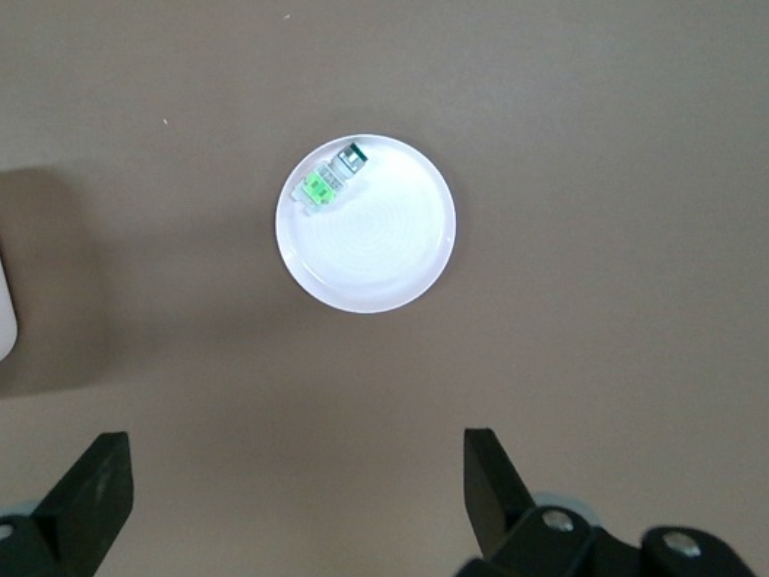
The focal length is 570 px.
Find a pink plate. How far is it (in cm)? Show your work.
Pixel: (375, 242)
Edge pixels: (275, 224), (456, 224)
Size in pixels = 456 - 275 = 181 px
Physical size ≈ 18.6 cm
Distance from the camera = focal length × physical size / size in pixels = 570 × 18.6 / 181 = 58.6 cm
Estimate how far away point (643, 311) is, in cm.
58.4
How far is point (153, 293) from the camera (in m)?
0.628
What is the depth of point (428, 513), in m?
0.640
